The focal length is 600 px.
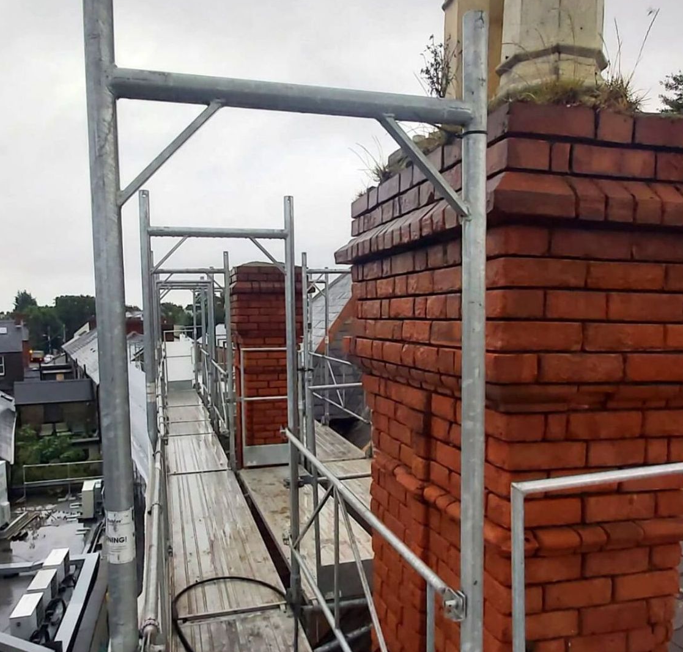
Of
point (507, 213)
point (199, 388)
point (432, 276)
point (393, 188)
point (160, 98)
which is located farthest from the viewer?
point (199, 388)

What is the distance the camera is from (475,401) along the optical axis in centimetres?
142

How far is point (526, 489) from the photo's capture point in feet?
4.53

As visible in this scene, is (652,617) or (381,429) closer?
(652,617)

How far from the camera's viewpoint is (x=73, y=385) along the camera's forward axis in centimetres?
3190

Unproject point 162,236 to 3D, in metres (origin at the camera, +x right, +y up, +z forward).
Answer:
(-1.60, 0.80, 5.39)

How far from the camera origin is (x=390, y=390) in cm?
246

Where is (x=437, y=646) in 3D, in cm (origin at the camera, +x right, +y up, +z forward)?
(35, -116, 211)

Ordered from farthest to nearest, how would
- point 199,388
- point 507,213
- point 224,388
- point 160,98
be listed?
point 199,388, point 224,388, point 507,213, point 160,98

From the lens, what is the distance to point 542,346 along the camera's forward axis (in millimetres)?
1691

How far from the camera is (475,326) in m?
1.40

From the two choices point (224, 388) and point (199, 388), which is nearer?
point (224, 388)

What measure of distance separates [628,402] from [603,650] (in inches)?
31.0

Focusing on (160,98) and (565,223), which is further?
(565,223)

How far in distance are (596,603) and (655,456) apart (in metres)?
0.49

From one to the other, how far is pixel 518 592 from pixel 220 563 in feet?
12.0

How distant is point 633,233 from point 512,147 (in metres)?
0.47

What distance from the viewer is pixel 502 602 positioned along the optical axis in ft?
5.71

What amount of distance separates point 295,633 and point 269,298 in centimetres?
459

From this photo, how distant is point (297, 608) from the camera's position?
12.1 feet

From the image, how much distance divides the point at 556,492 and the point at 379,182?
1476mm

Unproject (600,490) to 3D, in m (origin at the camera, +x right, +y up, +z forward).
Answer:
(0.78, -0.50, 1.79)

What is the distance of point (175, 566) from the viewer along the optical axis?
459 cm
